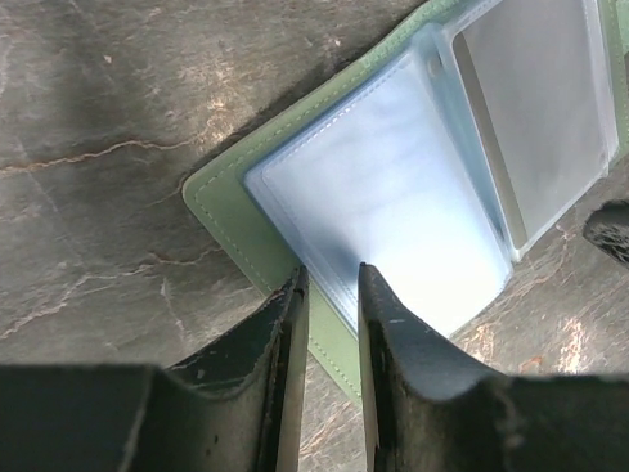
camera to pixel (62, 113) distance pls
1: 11.3 cm
2: 6.1 cm
1
Nearer to camera: pixel (378, 127), or pixel (567, 304)?
1: pixel (567, 304)
2: pixel (378, 127)
2
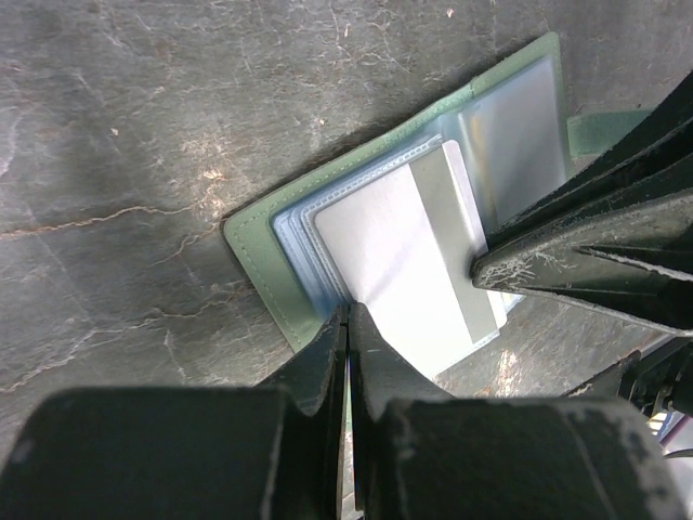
camera to pixel (312, 224) distance pls
1: 4.4 cm
2: 2.5 cm
3: 13.5 cm
4: 7.7 cm
3
Nearer to camera: pixel (656, 74), or pixel (69, 161)?
1: pixel (69, 161)
2: pixel (656, 74)
1
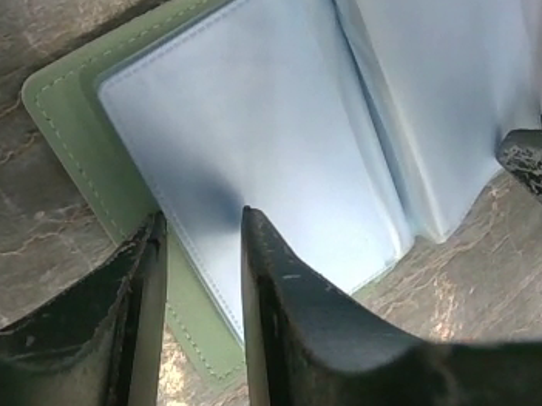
camera to pixel (332, 25) distance pls
1: 7.6 cm
2: 3.9 cm
3: 28.8 cm
4: 14.8 cm
4
Nearer to camera: pixel (456, 297), or pixel (365, 22)?
1: pixel (365, 22)
2: pixel (456, 297)
1
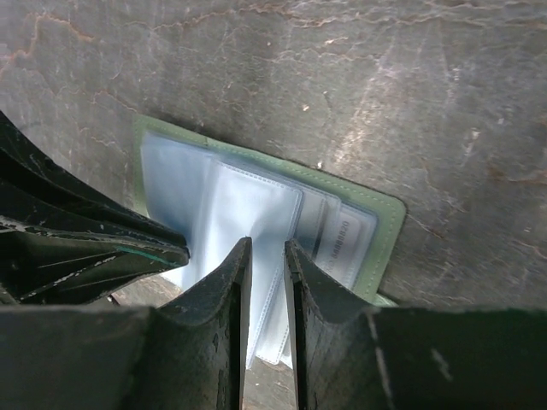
camera to pixel (42, 108) distance pls
1: 28.3 cm
2: 131.5 cm
3: 61.0 cm
4: 13.1 cm
1
Nearer to camera: pixel (62, 218), or pixel (484, 255)?
1: pixel (484, 255)
2: pixel (62, 218)
1
